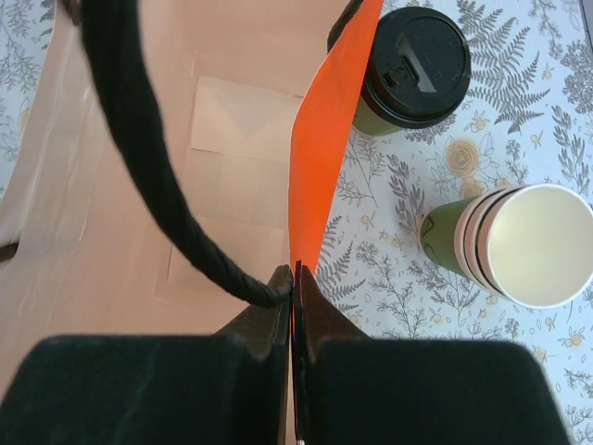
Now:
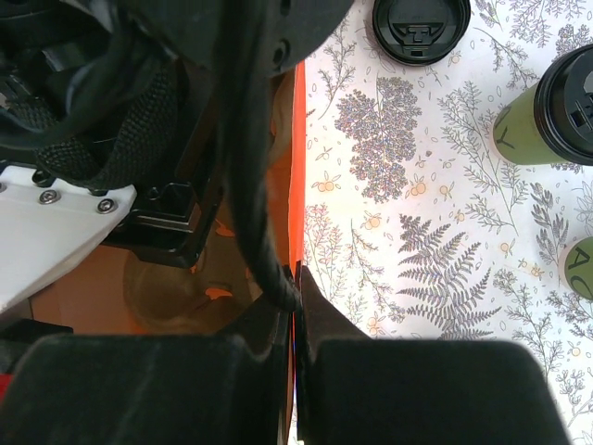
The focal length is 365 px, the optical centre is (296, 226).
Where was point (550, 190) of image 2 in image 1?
[406, 161]
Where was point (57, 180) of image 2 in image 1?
out of view
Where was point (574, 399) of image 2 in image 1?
hidden
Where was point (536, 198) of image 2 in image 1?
[392, 170]
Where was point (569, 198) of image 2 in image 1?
[424, 169]
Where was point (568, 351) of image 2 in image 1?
[430, 318]
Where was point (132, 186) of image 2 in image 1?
out of view
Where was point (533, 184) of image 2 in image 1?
[389, 156]
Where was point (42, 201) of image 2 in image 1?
out of view
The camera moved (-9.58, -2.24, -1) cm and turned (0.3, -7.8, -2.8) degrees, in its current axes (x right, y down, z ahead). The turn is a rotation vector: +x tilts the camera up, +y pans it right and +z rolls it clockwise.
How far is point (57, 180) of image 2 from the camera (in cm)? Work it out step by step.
Match in image 1: out of view, so can't triangulate
Depth: about 11.9 cm
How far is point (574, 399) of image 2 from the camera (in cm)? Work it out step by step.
Match in image 1: hidden, so can't triangulate
Depth: about 38.3 cm
